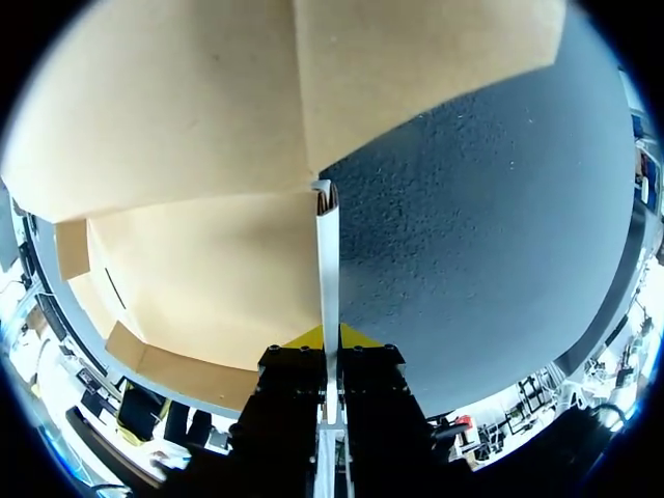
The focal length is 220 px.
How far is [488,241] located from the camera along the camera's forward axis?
94 mm

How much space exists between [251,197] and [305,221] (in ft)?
0.081

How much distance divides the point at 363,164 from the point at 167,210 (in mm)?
96

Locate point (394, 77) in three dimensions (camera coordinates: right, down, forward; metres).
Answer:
(0.024, -0.067, 0.063)

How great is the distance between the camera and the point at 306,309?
109 millimetres

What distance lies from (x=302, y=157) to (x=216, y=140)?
0.037 metres

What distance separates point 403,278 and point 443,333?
0.195 feet

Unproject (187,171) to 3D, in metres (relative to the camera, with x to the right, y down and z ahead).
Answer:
(-0.065, -0.034, 0.077)

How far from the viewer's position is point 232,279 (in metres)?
0.103

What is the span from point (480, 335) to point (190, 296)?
201 mm

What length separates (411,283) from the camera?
107 mm

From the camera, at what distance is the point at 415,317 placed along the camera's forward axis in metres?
0.117

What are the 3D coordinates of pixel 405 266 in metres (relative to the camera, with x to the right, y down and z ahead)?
(0.034, 0.008, 0.102)

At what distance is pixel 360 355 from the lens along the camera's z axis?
0.079m

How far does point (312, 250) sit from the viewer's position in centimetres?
9.4

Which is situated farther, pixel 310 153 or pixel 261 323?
pixel 261 323

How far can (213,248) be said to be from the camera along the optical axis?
95mm

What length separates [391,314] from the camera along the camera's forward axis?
0.116m

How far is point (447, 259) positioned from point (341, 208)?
0.059 m

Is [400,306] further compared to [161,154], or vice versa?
[400,306]

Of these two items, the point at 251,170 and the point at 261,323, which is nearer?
the point at 251,170
